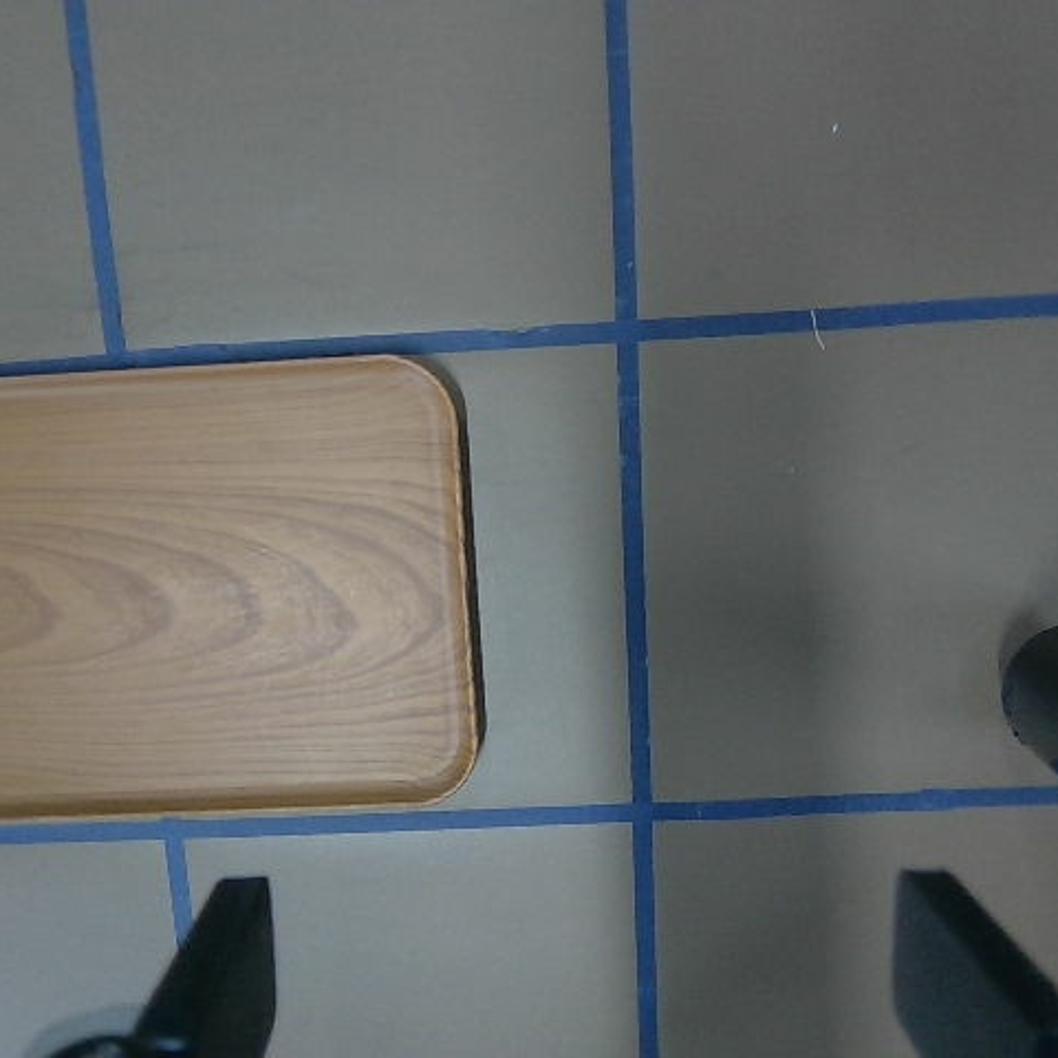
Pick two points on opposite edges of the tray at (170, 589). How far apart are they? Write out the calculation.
True size ≈ 22.4 cm
Edges: (138, 372), (162, 812)
Size in pixels = √((162 − 138)² + (812 − 372)²) = 441 px
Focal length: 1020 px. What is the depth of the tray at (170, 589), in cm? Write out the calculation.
Distance from the camera = focal length × true size / size in pixels = 1020 × 22.4 / 441 = 51.8 cm
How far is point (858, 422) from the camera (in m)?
0.479
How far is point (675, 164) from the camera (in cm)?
46.2
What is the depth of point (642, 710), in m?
0.507
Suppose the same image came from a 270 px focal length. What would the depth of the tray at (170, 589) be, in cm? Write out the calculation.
Distance from the camera = focal length × true size / size in pixels = 270 × 22.4 / 441 = 13.7 cm
